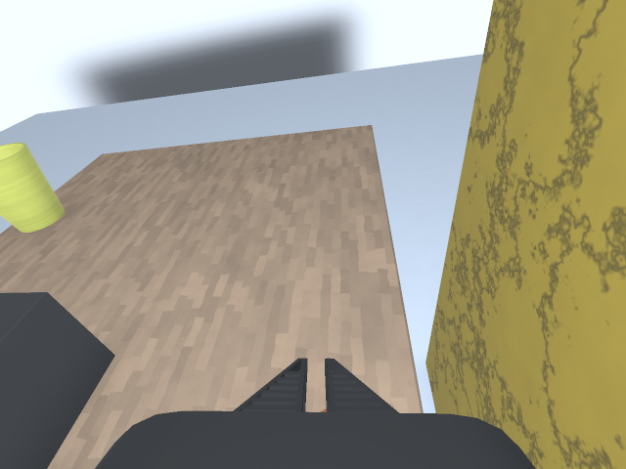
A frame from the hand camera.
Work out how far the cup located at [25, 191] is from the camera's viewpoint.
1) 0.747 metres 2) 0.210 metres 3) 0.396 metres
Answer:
3)
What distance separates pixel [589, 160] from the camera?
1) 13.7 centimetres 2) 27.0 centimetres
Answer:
2)
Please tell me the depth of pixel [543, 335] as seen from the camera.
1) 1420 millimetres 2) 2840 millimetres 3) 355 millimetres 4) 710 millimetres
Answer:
3)
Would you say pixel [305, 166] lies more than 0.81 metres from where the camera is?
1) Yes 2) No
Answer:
2)
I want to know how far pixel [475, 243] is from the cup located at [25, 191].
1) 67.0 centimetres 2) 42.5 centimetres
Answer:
1)
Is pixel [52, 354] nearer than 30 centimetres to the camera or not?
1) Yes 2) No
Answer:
1)
